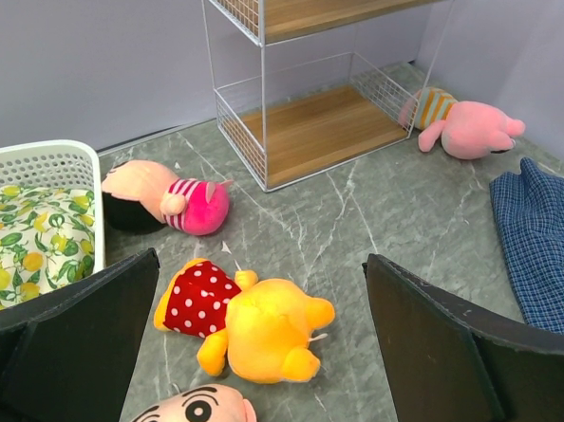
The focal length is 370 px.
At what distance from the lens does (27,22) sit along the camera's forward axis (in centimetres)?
48.2

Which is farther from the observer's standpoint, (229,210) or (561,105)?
(561,105)

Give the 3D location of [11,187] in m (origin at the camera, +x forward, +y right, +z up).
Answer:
(0.539, -0.400, 0.035)

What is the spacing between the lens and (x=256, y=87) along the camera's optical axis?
718mm

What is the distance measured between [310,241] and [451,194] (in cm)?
25.2

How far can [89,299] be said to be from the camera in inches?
3.74

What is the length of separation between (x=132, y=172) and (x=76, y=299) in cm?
42.4

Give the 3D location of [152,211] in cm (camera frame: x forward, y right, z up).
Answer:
(49.9, -17.5, -0.1)

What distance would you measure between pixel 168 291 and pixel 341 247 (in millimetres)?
246

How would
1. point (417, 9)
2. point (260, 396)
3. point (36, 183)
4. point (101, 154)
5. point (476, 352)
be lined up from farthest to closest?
1. point (417, 9)
2. point (101, 154)
3. point (36, 183)
4. point (260, 396)
5. point (476, 352)

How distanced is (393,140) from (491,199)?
192mm

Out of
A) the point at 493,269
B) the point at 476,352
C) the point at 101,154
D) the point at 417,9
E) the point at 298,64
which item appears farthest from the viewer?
the point at 417,9

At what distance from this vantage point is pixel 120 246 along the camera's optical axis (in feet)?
1.727

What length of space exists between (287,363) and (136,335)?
0.261 meters

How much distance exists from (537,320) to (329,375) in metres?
0.263

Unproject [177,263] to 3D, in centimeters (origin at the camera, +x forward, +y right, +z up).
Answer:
(51.0, -14.5, -7.2)

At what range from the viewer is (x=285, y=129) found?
2.272 ft

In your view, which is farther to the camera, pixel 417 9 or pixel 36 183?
pixel 417 9

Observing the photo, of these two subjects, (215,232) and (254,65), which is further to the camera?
(254,65)

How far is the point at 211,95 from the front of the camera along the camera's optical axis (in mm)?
703

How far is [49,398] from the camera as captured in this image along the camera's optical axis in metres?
0.079

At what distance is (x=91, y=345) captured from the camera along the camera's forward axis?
0.096 meters

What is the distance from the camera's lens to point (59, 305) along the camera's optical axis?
0.285 ft
